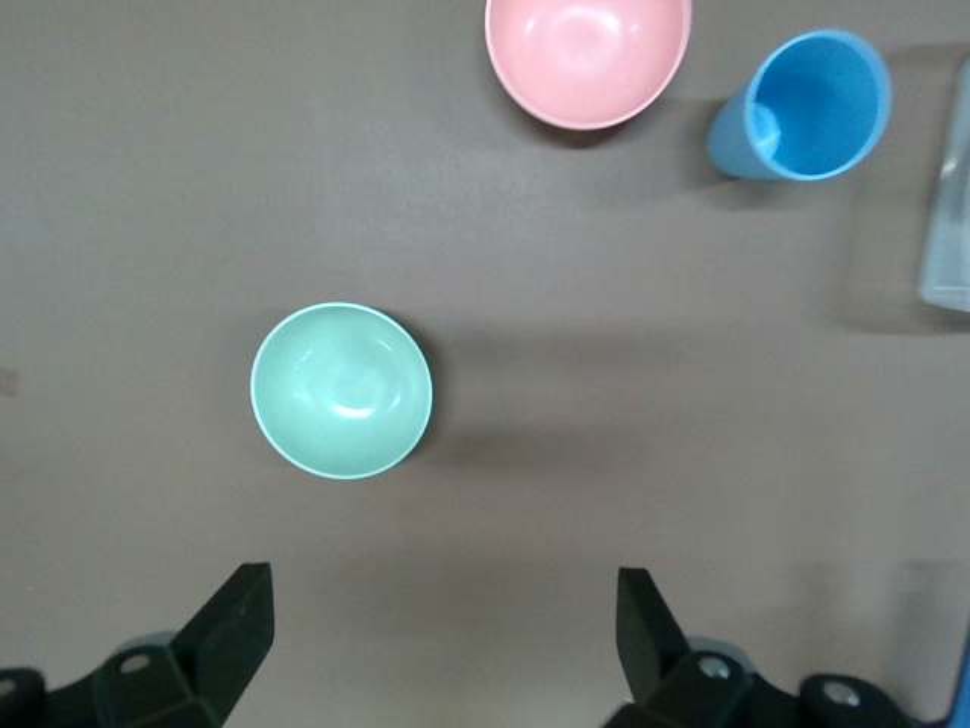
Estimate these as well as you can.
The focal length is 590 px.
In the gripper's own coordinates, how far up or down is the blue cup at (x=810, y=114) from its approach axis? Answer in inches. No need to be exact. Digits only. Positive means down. -8
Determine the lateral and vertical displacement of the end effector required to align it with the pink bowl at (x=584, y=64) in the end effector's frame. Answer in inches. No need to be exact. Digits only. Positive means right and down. +3, -10
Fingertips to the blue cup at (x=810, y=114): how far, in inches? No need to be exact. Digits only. 16
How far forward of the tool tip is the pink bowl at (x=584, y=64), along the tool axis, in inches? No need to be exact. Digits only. 11
